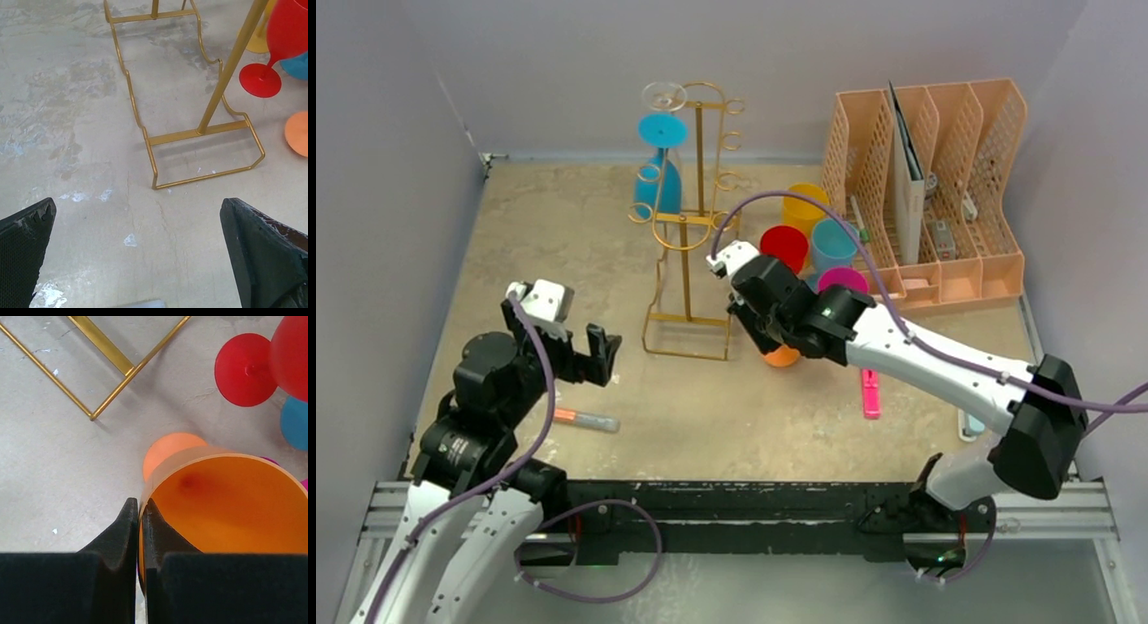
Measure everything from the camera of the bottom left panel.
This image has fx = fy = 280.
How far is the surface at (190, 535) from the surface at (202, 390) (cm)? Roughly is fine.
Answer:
Roughly 18 cm in a straight line.
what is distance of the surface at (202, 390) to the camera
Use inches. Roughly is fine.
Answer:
Close to 12 in.
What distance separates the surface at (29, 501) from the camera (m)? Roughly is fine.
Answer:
About 0.29 m.
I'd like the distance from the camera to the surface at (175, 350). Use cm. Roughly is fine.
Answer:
It's about 29 cm away.
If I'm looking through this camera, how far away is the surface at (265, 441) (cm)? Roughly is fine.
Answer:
It's 32 cm away.
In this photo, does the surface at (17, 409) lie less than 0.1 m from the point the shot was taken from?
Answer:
Nope.
